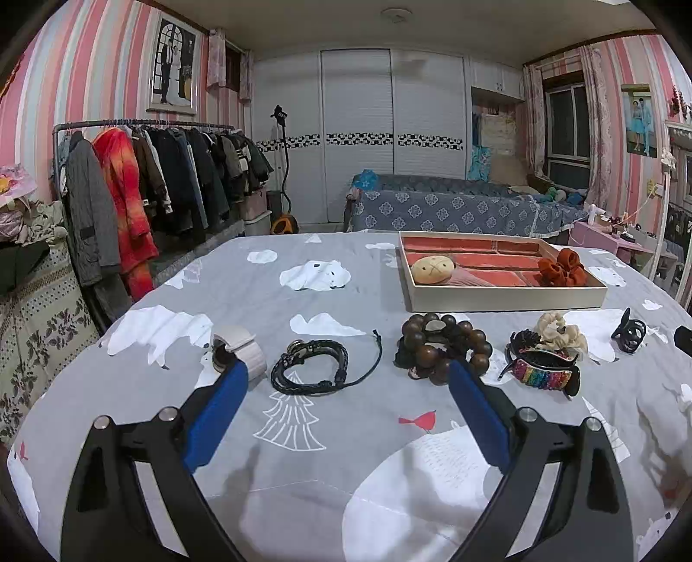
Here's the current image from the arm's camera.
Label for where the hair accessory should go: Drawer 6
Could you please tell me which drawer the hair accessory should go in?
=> Drawer 6
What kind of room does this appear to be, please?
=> A bedroom
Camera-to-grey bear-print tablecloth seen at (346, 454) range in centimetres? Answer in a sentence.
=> Measured from the camera, the grey bear-print tablecloth seen at (346, 454) is 15.2 cm away.
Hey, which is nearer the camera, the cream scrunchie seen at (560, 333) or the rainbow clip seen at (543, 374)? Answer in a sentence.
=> Of the rainbow clip seen at (543, 374) and the cream scrunchie seen at (560, 333), the one nearer the lens is the rainbow clip.
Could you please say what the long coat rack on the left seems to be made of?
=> The coat rack seems to be made of metal.
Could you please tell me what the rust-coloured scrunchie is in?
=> The rust-coloured scrunchie is in the shallow box with a brick-patterned inside.
